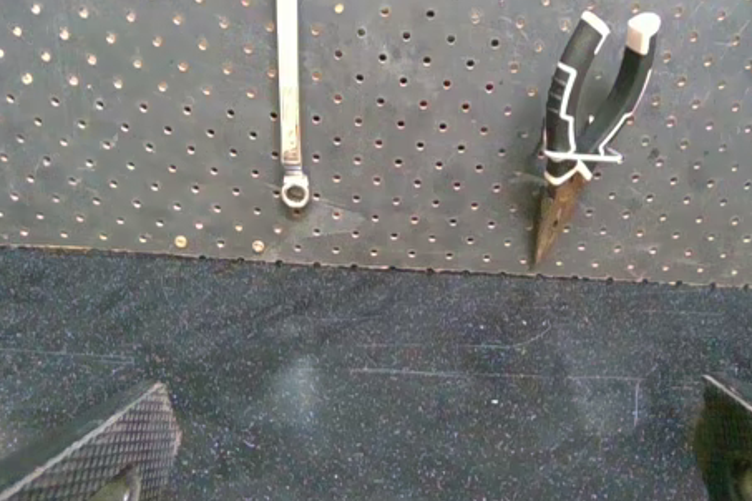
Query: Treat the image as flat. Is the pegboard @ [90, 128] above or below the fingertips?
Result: above
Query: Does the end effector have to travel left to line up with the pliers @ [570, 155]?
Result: no
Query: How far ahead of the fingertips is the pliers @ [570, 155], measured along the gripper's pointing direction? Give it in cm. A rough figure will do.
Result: 23 cm
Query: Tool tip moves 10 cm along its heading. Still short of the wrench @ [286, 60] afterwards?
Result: yes
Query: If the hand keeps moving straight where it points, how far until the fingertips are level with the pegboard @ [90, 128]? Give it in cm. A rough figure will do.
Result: 24 cm
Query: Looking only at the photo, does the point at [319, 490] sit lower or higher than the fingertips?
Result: lower
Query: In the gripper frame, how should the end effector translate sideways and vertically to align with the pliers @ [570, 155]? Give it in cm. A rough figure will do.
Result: right 7 cm, then down 3 cm
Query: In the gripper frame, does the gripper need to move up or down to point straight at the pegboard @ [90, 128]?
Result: down
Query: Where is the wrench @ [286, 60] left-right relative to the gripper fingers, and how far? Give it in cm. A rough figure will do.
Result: left 9 cm
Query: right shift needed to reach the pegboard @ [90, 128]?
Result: no
